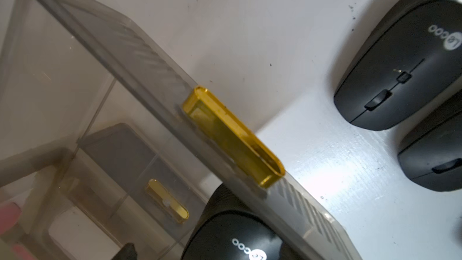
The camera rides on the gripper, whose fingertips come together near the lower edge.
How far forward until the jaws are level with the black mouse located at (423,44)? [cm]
Approximately 8.0cm.
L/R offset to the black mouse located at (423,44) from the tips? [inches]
From here, 5.6in right.
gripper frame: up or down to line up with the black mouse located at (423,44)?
The gripper should go up.
